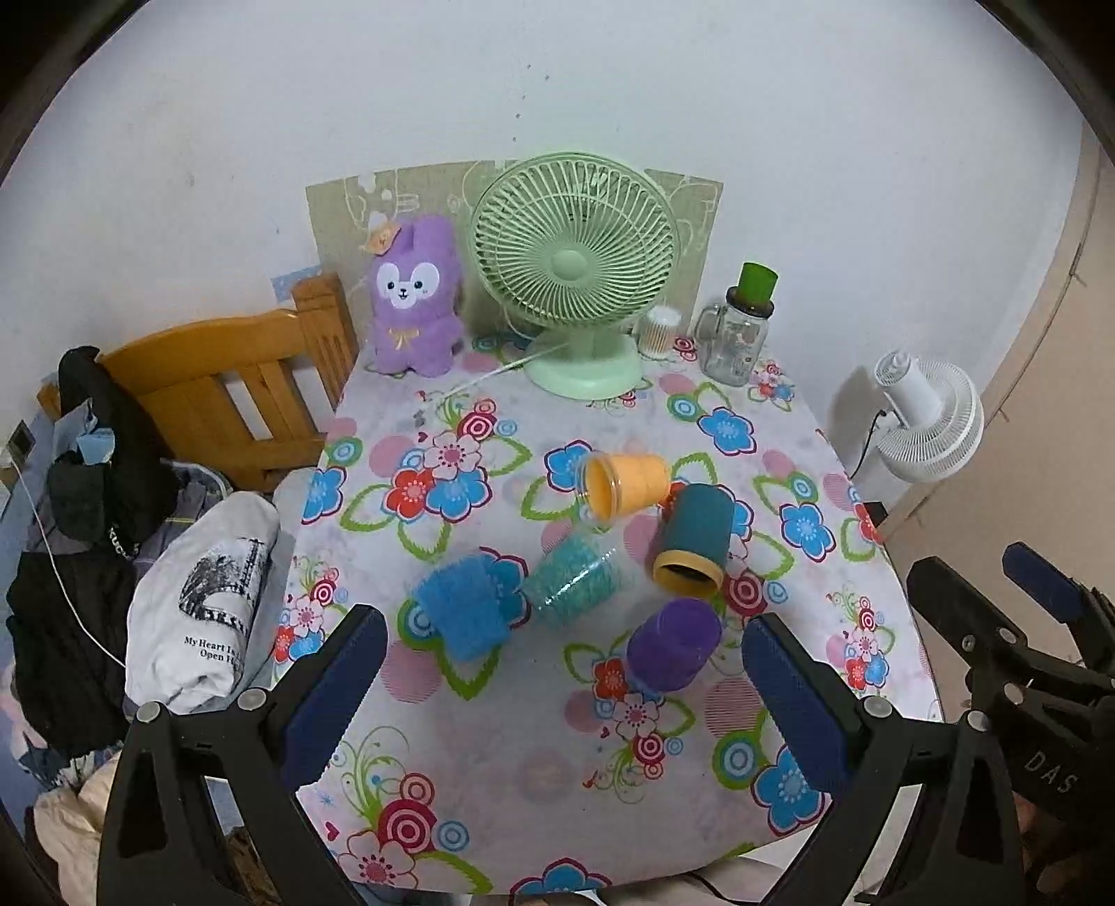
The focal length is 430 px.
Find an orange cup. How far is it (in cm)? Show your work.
Pixel: (617, 486)
Opposite edges: (623, 515), (625, 454)
Span in the image = √((625 − 623)² + (515 − 454)²) = 61 px
Real span ≈ 5.9 cm
Distance from the camera = focal length × real span / span in the image = 430 × 5.9 / 61 = 41.6 cm
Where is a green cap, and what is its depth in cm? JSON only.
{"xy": [757, 281], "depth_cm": 48.8}
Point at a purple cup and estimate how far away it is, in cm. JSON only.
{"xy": [675, 643], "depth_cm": 29.3}
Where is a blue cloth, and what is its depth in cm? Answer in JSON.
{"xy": [458, 596], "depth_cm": 32.8}
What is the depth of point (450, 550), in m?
0.421
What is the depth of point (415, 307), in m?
0.510
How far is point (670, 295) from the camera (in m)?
0.639
